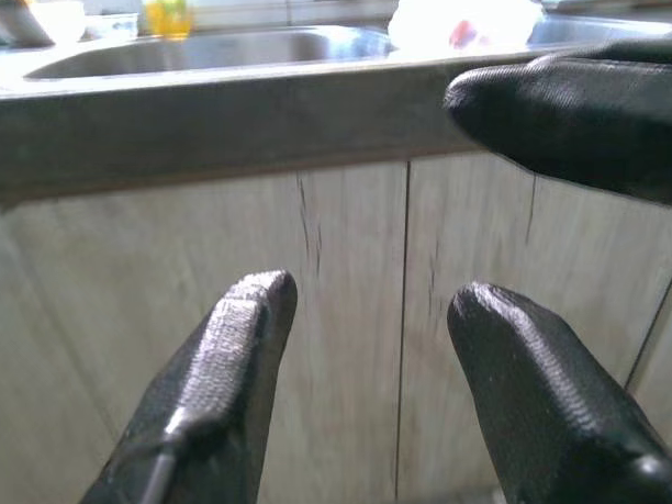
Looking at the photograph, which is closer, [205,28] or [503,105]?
[503,105]

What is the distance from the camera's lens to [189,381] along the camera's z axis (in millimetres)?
62

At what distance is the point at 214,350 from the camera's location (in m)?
0.067

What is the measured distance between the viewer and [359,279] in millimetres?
500

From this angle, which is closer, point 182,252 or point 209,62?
point 182,252

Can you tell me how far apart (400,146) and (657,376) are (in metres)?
0.629

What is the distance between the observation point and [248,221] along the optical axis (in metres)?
0.440

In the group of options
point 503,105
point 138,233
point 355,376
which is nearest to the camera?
point 503,105

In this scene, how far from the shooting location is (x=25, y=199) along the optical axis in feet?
1.294

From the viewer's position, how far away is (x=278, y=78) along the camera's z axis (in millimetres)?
362

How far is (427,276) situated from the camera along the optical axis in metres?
0.515

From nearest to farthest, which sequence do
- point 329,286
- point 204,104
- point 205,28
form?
point 204,104 < point 329,286 < point 205,28

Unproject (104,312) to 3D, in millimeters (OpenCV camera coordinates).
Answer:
(-244, 64, 475)

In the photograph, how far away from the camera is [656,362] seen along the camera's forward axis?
69.4 centimetres

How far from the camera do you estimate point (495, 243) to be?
0.506 m

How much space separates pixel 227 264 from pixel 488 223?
28.4 centimetres

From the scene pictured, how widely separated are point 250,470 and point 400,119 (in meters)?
0.367

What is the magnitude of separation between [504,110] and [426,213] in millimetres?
355

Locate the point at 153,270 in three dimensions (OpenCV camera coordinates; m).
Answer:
(-0.185, 0.019, 0.455)

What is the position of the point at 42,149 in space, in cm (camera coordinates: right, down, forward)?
(-24.0, -8.4, 36.6)

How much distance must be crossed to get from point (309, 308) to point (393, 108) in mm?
240

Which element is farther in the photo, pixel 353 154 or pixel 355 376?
pixel 355 376

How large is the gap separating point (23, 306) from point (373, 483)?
1.906 ft
